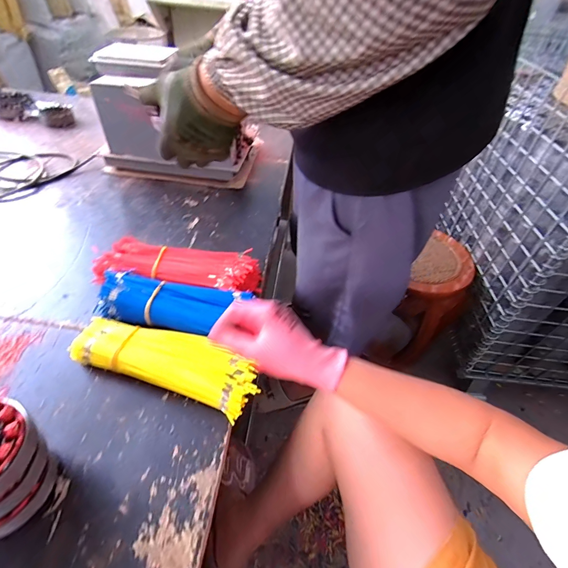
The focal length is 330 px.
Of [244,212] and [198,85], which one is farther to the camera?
[244,212]

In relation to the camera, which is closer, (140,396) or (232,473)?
(140,396)

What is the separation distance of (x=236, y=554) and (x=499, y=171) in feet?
3.448

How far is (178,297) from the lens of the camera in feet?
1.581

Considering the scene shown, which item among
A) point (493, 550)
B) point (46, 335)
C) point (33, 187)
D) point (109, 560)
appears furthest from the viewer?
point (33, 187)

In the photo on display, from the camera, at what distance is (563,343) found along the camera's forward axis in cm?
83.9

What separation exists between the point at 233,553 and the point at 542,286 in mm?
817

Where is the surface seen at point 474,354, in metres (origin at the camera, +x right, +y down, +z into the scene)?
(0.533, 0.197, 0.911)

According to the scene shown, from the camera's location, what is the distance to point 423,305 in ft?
2.861

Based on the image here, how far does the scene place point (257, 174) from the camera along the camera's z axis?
832 mm

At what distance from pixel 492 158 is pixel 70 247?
1.045 m

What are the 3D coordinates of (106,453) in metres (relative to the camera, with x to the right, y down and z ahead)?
(-0.204, 0.194, 0.374)

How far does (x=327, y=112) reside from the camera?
1.031 ft

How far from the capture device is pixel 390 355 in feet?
3.536

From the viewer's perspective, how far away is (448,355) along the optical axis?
108.1 centimetres

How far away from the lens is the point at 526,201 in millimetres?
773

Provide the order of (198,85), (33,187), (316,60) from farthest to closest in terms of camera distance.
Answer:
(33,187)
(198,85)
(316,60)

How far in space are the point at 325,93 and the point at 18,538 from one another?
50.5 cm

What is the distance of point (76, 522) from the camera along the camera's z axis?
33.0cm

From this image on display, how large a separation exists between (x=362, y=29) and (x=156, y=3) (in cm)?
268.3

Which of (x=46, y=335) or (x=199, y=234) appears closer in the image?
(x=46, y=335)

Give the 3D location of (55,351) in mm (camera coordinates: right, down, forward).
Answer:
(-320, 95, 457)

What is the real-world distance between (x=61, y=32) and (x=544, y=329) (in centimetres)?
252.6
